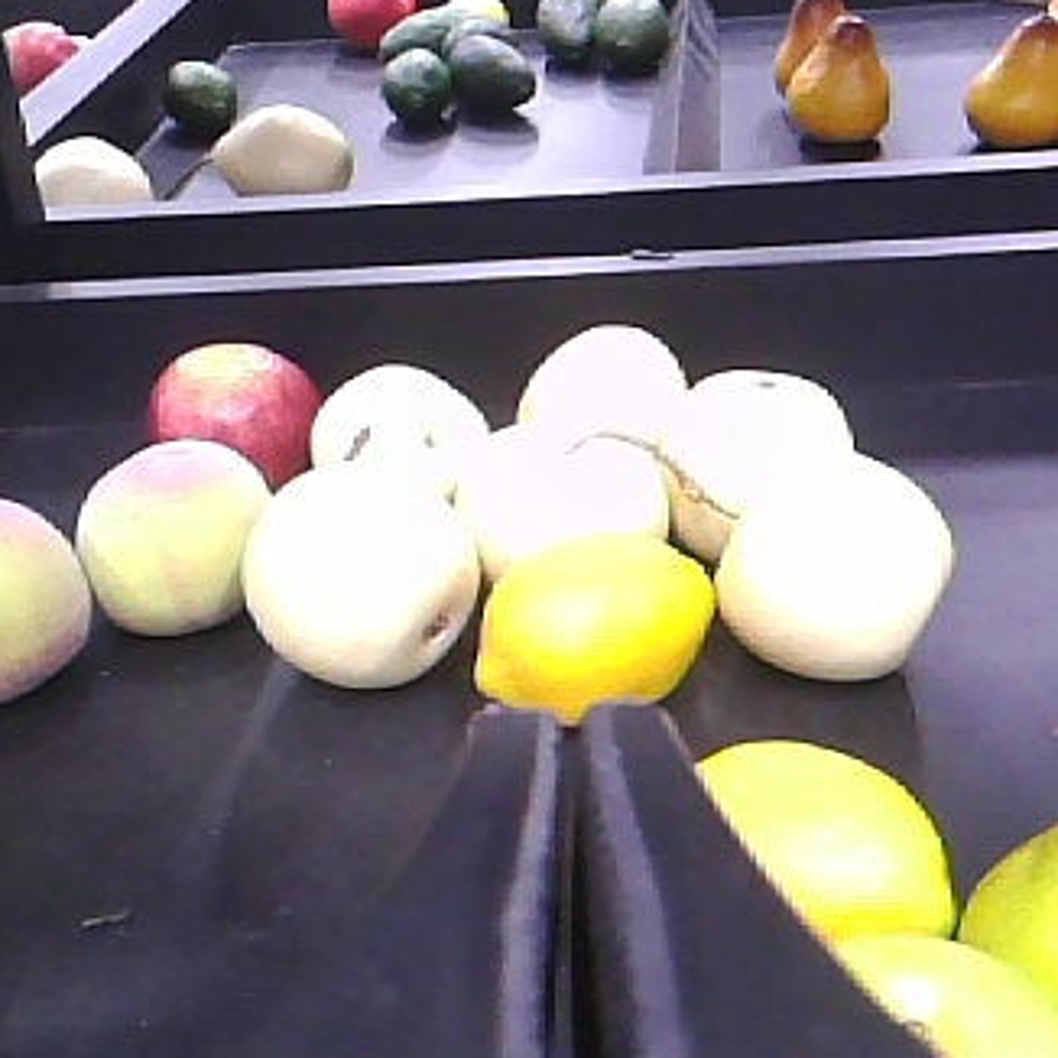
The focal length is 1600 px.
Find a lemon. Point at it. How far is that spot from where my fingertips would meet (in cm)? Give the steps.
Where the fingertips would meet: pixel (554, 828), depth ≈ 12.0 cm
Lemon: pixel (605, 618), depth ≈ 54.5 cm
Forward = object depth - fingertip depth = 54.5 - 12.0 = 42.5 cm
Right of the fingertips ≈ 1.7 cm
Down from the fingertips ≈ 3.5 cm
Straight-line distance = √(forward² + right² + down²) = √(42.5² + 1.7² + 3.5²) = 42.7 cm
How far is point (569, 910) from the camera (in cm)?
10.8
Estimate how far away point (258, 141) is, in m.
1.044
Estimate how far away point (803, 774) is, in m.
0.450
